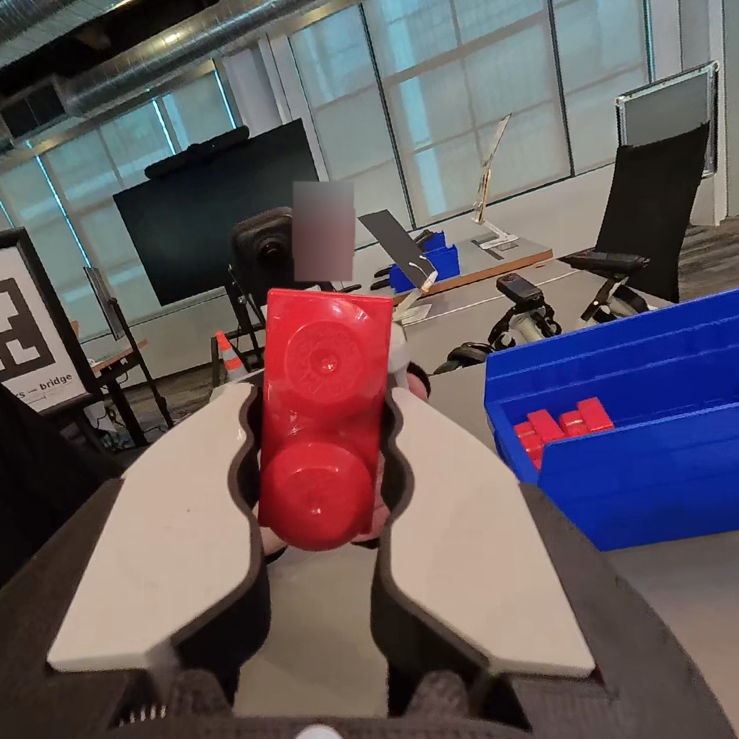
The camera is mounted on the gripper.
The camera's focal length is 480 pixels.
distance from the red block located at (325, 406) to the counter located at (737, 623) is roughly 0.301 m
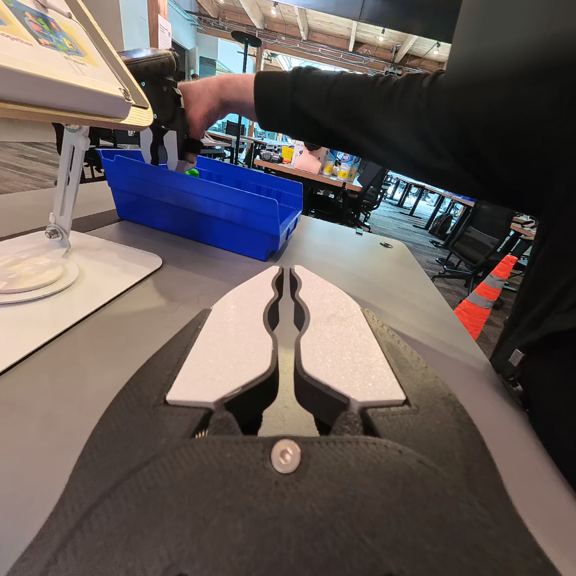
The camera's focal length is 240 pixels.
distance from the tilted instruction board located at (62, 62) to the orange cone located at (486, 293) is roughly 1.640 m
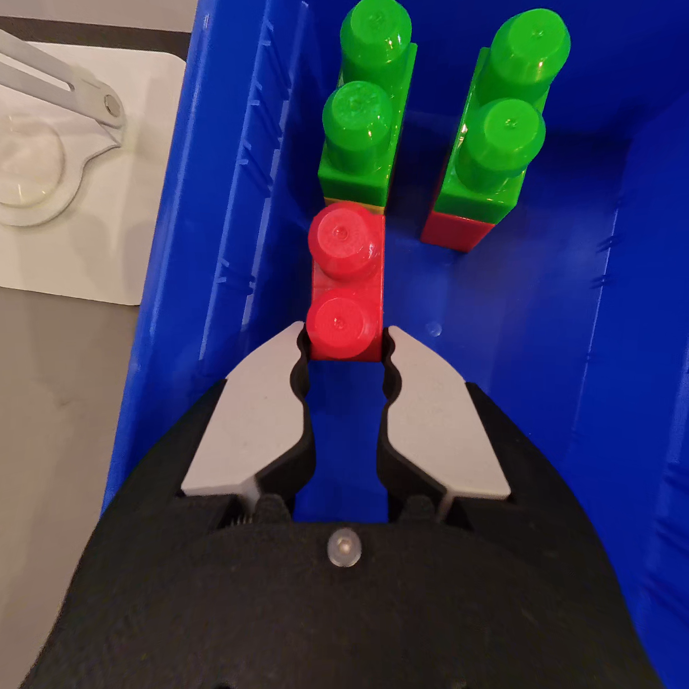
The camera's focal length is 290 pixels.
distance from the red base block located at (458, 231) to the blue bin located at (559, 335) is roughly 0.089 m
